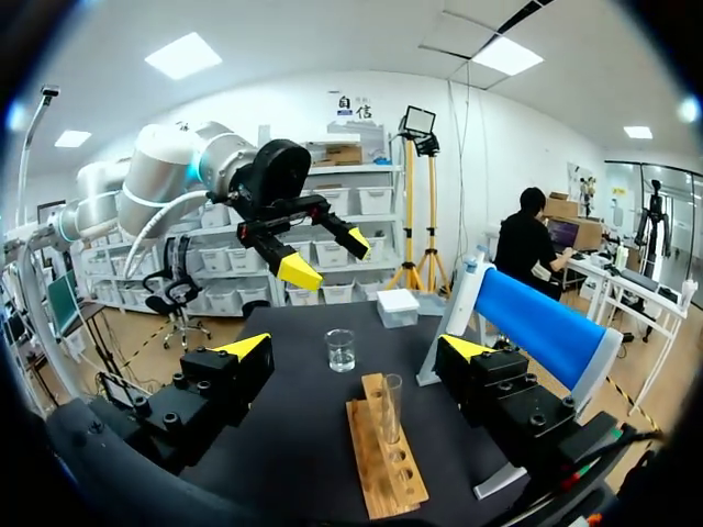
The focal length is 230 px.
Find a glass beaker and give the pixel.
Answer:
(342, 349)

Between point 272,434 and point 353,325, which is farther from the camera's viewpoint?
point 353,325

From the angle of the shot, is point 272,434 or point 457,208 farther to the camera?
point 457,208

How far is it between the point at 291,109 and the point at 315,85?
1.292ft

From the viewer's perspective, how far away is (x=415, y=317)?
65.1 centimetres

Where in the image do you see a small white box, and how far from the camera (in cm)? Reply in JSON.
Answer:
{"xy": [398, 309], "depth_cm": 63.5}

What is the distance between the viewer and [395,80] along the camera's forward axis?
6.753 feet

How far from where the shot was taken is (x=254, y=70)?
1.695 meters

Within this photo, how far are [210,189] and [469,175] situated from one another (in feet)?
9.137

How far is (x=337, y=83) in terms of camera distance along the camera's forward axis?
2.020 metres

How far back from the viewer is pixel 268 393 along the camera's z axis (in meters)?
0.400

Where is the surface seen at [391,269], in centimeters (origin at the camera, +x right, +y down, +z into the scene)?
(36.5, 13.0, 236.9)

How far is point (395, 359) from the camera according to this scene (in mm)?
508

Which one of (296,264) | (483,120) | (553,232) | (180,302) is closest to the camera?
(296,264)

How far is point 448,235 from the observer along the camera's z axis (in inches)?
99.51

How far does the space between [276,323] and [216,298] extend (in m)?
1.623

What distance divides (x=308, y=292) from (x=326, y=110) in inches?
74.16

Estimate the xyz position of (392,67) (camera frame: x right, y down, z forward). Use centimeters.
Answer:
(40.8, -211.2, 192.2)

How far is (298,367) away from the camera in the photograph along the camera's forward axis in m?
0.492
